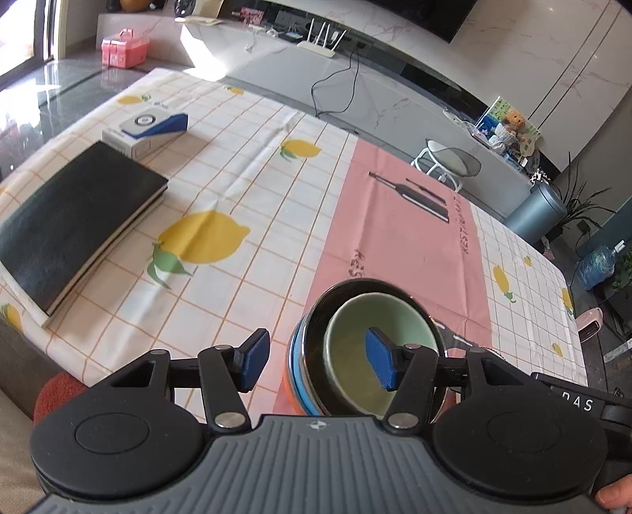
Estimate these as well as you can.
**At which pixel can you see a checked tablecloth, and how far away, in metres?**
(245, 166), 0.390 m

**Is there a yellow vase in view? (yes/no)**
No.

